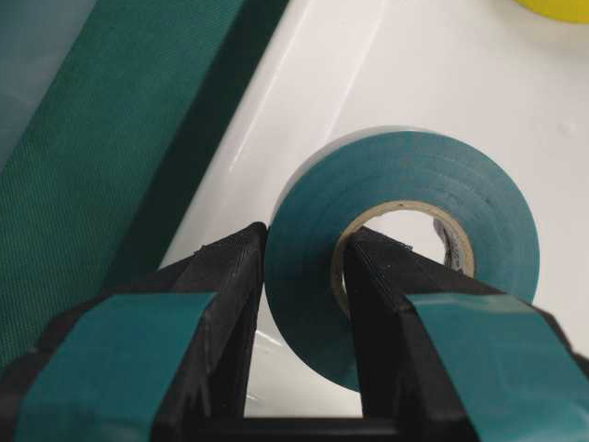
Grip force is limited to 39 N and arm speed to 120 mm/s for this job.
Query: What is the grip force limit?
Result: 39 N
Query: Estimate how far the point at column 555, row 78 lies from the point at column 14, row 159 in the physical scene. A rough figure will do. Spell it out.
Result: twenty-two centimetres
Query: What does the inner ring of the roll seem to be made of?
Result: Brown cardboard
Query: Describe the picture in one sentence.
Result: A gripper with black and teal fingers reaches around the edge of a teal roll of tape on a white surface, with dark green fabric to the left.
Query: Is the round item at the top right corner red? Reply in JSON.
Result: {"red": false, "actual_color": "yellow"}
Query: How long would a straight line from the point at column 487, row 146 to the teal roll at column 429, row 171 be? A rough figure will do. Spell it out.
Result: ten centimetres
